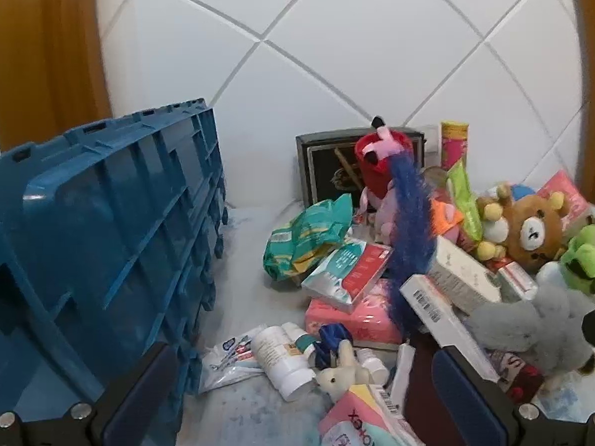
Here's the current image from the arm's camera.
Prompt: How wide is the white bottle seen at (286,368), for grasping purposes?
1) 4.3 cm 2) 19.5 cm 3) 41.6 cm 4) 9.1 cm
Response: 1) 4.3 cm

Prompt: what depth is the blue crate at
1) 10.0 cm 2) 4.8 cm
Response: 1) 10.0 cm

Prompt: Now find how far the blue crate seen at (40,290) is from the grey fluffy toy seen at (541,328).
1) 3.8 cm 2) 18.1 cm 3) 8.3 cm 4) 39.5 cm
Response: 4) 39.5 cm

